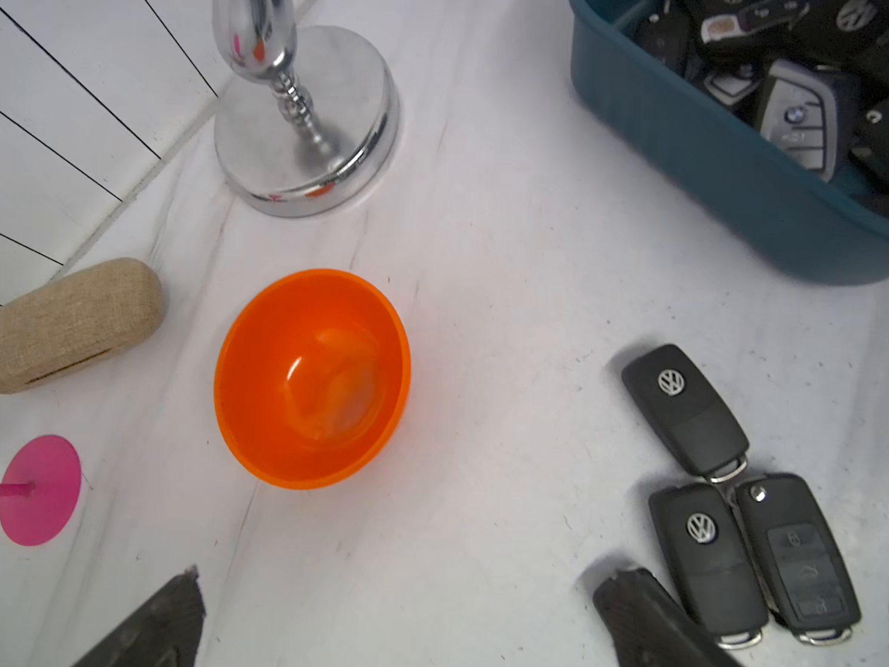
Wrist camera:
Input: Forward gap along the gripper's axis between gripper tips and the black car key located at <799, 563>, in cm? Round it.
Output: The approach depth from the fingertips to the black car key located at <799, 563> is about 6 centimetres.
Input: Does the ray from the fingers go within 3 centimetres of the orange bowl located at <312, 376>? Yes or no?
Output: No
Input: need to line the fingers up with the black car key located at <799, 563>, which way, left or right?
Output: The lateral correction needed for the black car key located at <799, 563> is to the right.
Input: how far in front of the tool tip is the orange bowl located at <312, 376>, along the approach
I need it in cm. Round it.
Output: Ignoring sideways offset, the orange bowl located at <312, 376> is ahead of the fingertips along the approach axis by 16 centimetres.
